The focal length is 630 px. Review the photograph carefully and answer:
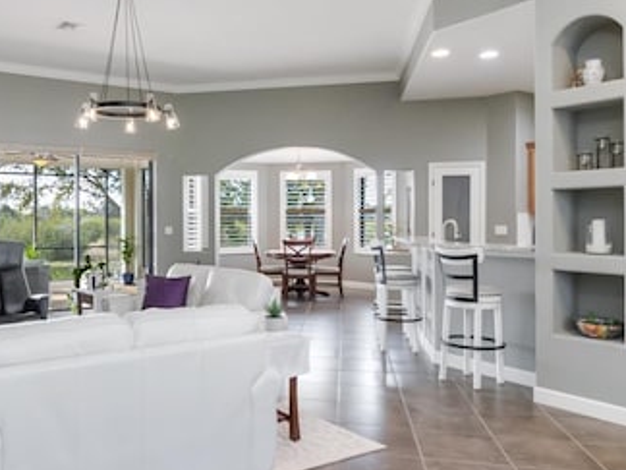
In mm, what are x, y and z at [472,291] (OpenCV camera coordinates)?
(1190, 437, 5184)

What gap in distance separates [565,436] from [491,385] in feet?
3.82

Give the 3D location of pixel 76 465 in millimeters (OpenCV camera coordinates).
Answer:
(-905, 885, 2281)

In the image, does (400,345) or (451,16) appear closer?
(451,16)

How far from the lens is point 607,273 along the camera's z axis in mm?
4421

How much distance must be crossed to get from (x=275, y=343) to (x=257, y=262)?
7.80 metres

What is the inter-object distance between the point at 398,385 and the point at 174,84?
5.78m

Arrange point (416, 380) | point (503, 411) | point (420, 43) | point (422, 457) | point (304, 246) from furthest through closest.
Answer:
point (304, 246) > point (420, 43) > point (416, 380) > point (503, 411) > point (422, 457)

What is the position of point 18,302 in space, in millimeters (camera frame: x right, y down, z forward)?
(-2953, 683, 5897)

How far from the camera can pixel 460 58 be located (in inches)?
270

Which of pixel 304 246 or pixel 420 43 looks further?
pixel 304 246

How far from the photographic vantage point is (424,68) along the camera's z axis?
7.19 meters

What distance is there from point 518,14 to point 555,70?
1073 millimetres

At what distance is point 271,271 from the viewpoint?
11.0 m

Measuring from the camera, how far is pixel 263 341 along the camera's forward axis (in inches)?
114

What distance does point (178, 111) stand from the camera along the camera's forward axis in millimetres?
9196

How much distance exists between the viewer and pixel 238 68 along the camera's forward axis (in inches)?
330

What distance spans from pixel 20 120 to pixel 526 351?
6433 millimetres

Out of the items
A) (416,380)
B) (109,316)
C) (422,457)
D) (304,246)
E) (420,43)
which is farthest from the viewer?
(304,246)

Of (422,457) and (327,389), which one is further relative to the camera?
(327,389)

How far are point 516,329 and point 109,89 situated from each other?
6134mm

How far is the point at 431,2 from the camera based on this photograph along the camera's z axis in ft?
19.5

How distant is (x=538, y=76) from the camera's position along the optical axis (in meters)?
4.73
